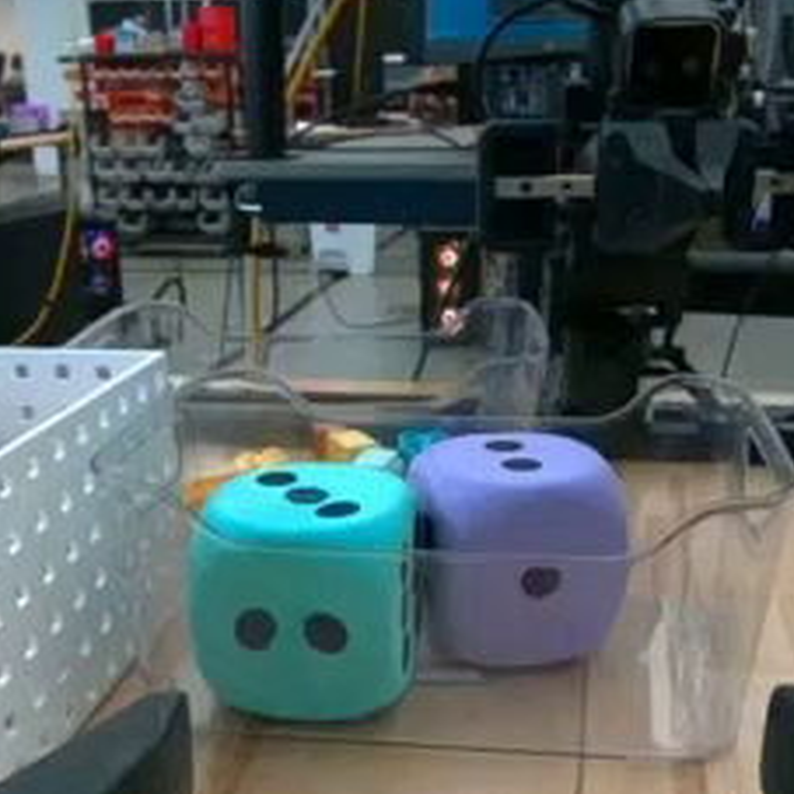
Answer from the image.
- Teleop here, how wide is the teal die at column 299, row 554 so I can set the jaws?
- Close to 8.3 cm.
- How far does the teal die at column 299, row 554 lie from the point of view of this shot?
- The depth is 41.2 cm.
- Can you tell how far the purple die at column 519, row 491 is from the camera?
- Around 45.3 cm.
